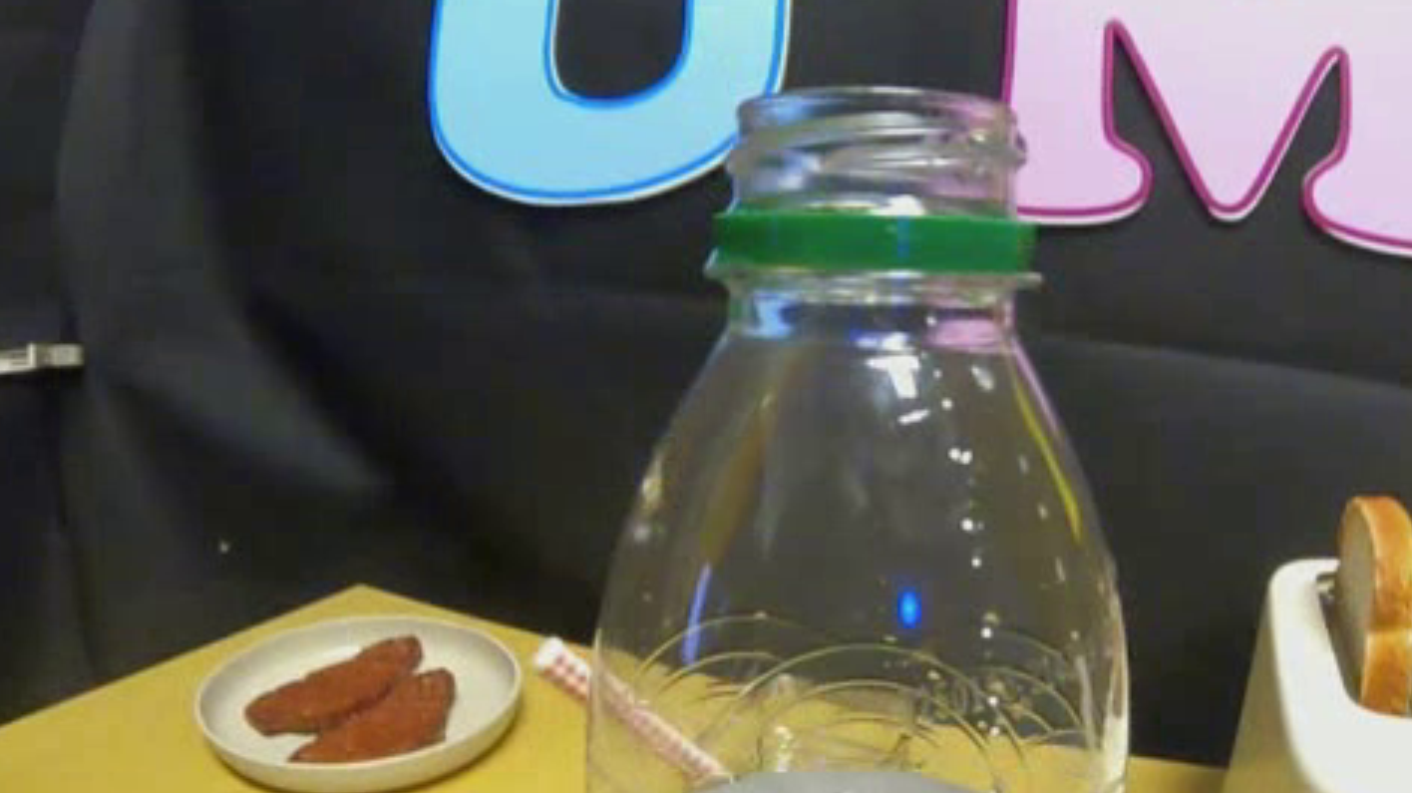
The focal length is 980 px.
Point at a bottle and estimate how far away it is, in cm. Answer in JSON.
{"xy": [860, 674], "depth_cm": 9.0}
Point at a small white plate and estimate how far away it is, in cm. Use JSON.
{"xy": [459, 650], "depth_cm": 58.9}
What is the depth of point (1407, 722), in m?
0.241
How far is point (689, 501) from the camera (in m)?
0.097
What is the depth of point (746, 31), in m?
0.553
